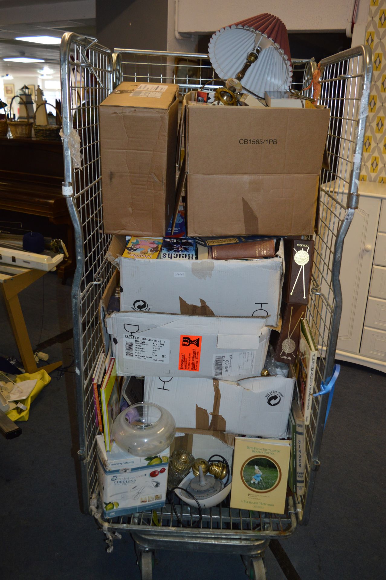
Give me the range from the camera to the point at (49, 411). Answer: It's 2.55 m away.
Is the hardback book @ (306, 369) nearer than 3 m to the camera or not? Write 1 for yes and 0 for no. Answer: 1
